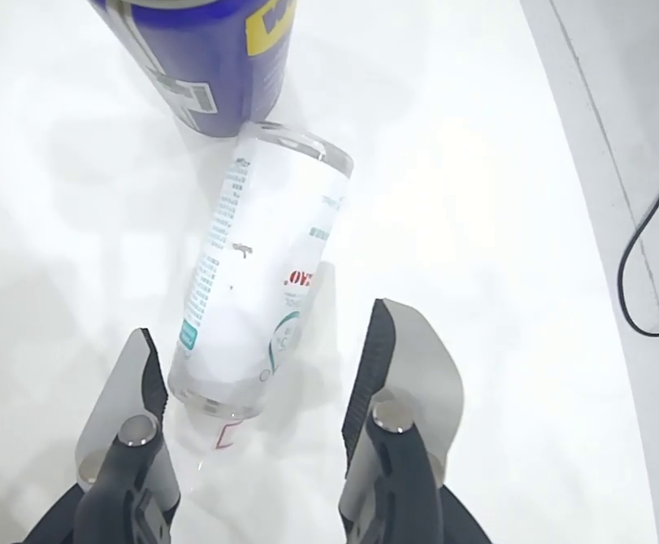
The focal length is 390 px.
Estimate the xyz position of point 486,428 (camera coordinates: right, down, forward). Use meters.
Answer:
(0.072, 0.075, 0.188)

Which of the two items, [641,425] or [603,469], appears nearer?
[603,469]

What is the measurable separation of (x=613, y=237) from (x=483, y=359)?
816 millimetres

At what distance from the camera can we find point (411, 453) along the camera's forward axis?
76mm

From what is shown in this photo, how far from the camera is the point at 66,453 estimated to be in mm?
154

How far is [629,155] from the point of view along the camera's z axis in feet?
2.69

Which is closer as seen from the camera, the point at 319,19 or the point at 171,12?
the point at 171,12

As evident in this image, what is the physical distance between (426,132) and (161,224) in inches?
4.28

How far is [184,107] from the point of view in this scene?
11.3cm

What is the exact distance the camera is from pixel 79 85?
13.5cm

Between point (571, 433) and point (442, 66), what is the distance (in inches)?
6.97

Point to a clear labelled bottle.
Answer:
[255,272]

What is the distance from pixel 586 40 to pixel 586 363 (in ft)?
2.72

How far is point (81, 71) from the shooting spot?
0.442ft

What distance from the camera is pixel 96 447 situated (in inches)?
3.01

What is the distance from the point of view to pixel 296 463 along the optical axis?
0.17 metres

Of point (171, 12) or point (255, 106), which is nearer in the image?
point (171, 12)

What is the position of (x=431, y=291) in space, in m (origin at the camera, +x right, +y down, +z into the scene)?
(0.042, 0.010, 0.172)
